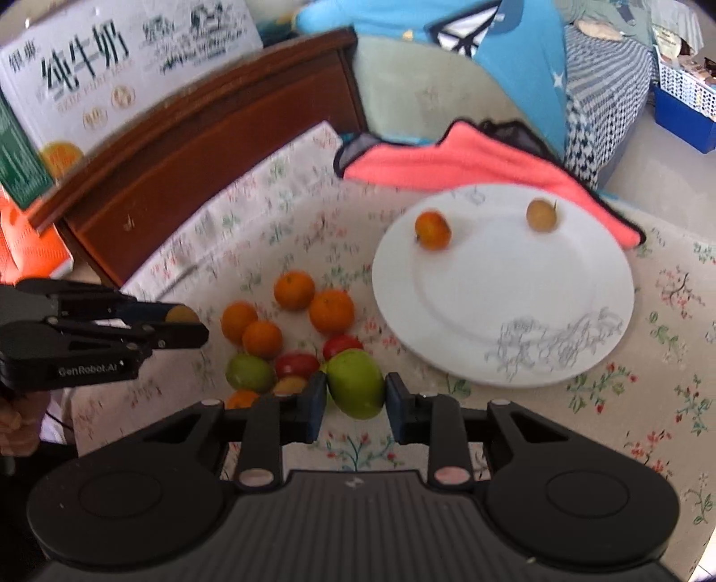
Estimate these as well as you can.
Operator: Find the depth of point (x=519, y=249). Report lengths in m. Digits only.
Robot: 0.243
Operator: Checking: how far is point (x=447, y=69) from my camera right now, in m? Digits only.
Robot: 0.322
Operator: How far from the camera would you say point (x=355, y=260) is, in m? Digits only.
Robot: 0.287
